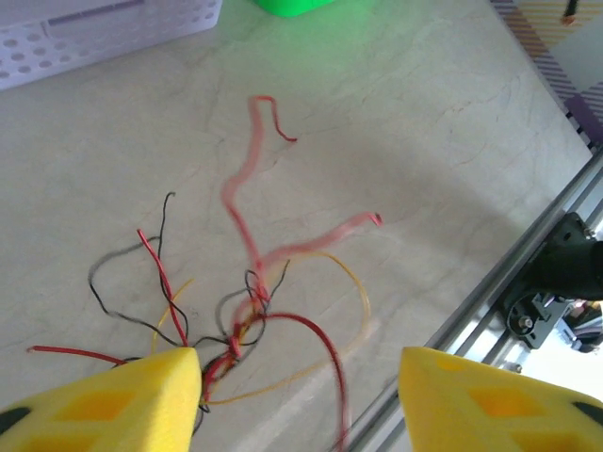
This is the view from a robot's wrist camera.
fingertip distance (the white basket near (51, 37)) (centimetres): 30.0
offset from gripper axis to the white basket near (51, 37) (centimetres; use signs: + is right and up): [-17.6, 8.0]
